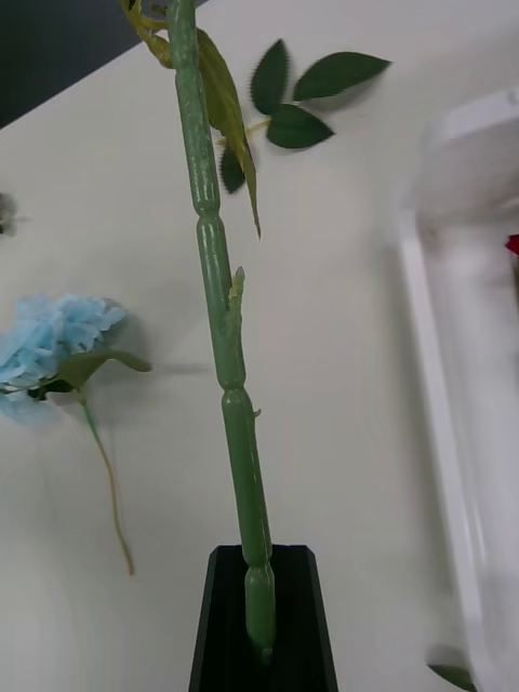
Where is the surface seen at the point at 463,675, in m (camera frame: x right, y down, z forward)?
(0.166, 0.260, 0.333)

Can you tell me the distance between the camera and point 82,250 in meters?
0.464

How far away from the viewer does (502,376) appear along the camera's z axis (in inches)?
11.75

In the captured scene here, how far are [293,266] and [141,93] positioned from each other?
0.238 metres

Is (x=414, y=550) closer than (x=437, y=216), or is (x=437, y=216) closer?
(x=437, y=216)

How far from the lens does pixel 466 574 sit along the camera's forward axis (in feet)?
0.953

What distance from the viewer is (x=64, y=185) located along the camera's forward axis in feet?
1.534

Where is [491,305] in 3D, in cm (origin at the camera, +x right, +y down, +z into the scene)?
(16.8, -3.0, 29.8)

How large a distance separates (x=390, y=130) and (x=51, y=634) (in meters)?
0.682

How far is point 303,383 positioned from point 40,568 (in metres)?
0.434

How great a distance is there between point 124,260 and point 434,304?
303 millimetres

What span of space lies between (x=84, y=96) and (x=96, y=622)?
0.597 meters

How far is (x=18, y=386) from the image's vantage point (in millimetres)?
407

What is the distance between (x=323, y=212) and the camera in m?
0.353

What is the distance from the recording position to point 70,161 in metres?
0.461

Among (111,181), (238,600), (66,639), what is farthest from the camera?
(66,639)

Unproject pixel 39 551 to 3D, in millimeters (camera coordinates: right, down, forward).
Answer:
(-272, 260, 534)

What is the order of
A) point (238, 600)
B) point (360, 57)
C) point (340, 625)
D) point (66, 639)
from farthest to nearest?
1. point (66, 639)
2. point (340, 625)
3. point (360, 57)
4. point (238, 600)

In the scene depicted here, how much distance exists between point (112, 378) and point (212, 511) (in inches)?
6.90

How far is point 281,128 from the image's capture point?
0.356 metres

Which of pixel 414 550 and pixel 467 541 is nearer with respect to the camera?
pixel 467 541

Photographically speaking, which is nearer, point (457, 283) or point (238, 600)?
point (238, 600)

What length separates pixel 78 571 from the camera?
508 millimetres
